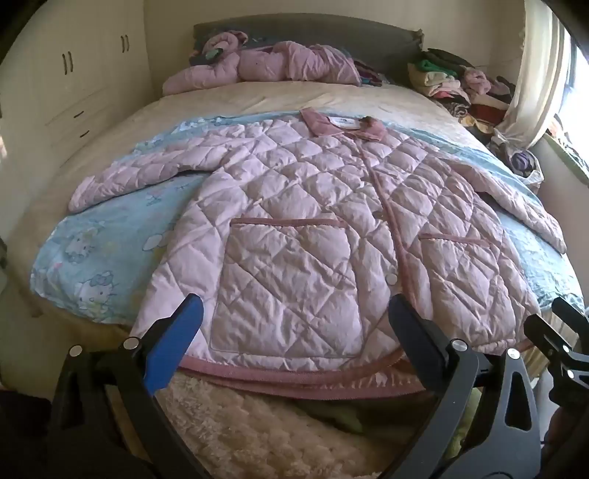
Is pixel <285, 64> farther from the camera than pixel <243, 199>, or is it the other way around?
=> Farther: pixel <285, 64>
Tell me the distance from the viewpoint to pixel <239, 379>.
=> 17.3 centimeters.
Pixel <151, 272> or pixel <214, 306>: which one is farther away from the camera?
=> Pixel <151, 272> is further.
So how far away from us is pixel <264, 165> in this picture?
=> 39.5 centimeters from the camera.
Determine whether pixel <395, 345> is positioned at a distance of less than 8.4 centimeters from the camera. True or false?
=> False.
